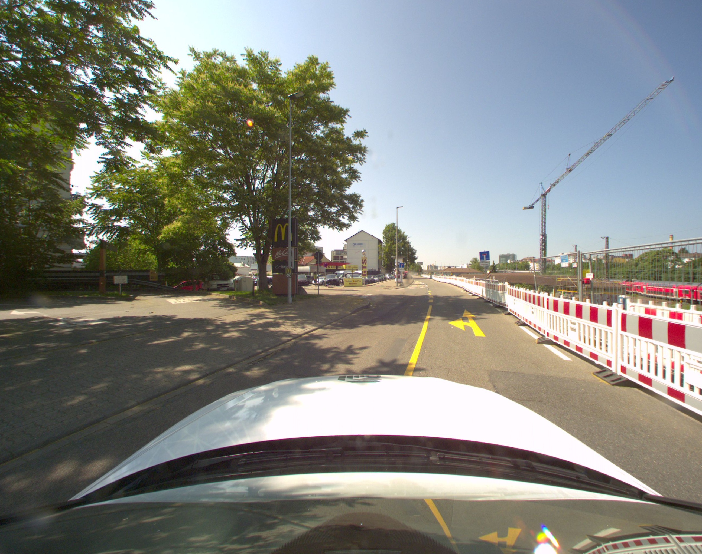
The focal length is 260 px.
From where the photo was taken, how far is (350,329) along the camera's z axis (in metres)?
7.92

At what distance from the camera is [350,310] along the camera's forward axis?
1135 cm

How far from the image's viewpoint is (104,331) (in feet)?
21.7

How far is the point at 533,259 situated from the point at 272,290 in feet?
44.4

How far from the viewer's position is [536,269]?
8850 millimetres

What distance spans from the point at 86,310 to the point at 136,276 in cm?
1140

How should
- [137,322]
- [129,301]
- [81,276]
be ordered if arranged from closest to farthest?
[137,322] → [129,301] → [81,276]

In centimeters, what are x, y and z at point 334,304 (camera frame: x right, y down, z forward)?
(-105, 140, 1295)

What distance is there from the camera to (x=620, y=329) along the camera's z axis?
3799 millimetres

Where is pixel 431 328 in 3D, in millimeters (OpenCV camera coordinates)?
(2199, 1520, 7653)

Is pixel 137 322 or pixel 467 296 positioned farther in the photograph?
pixel 467 296

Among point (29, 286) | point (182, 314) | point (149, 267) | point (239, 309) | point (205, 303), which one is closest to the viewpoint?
point (182, 314)

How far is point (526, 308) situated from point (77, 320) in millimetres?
13915

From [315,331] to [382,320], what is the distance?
2698mm

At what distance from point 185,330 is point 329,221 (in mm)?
12290

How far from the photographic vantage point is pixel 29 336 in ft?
20.0

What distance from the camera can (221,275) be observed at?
21.5 m

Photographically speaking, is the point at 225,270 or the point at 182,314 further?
the point at 225,270

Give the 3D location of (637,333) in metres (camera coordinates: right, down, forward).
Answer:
(3.72, 0.76, 3.47)

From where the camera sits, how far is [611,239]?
70301mm

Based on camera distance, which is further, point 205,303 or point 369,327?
point 205,303

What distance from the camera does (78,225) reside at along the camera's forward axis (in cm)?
1708

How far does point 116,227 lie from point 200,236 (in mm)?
6793
